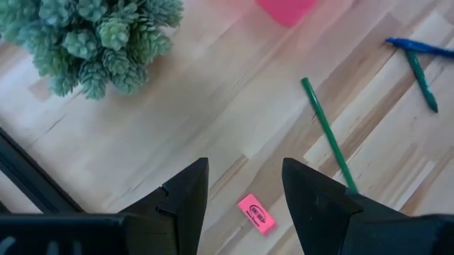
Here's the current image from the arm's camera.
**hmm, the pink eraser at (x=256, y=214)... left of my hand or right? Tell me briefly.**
Going by the photo, right.

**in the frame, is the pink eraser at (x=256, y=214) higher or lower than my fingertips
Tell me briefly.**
In the frame, the pink eraser at (x=256, y=214) appears lower than the fingertips.

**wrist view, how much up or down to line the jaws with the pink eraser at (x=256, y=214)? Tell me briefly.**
Moving 0.128m down aligns it.

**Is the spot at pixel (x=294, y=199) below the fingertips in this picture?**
Yes.

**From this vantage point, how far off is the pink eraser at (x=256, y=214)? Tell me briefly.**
The depth is 0.267m.

